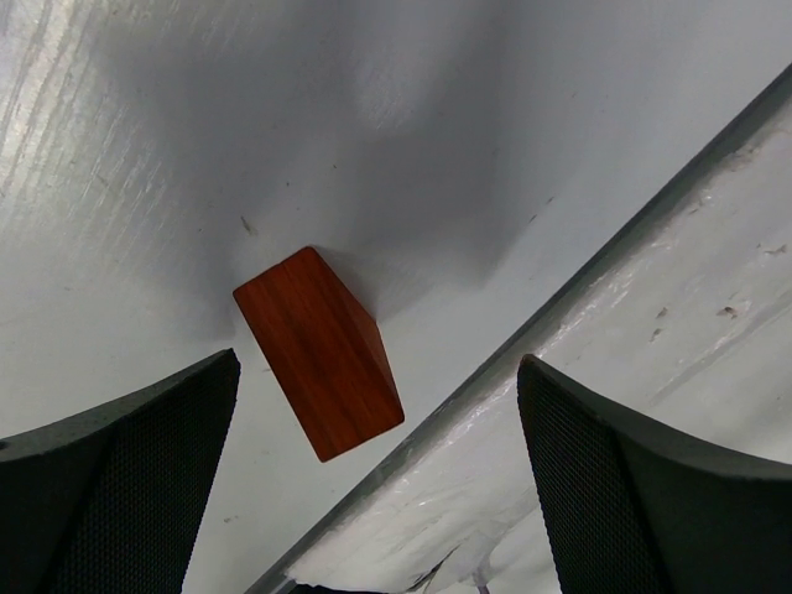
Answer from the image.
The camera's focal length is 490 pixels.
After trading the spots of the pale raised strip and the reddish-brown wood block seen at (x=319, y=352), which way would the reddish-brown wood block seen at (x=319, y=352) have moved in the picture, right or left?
right
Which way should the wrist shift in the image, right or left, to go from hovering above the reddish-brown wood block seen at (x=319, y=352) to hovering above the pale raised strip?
right
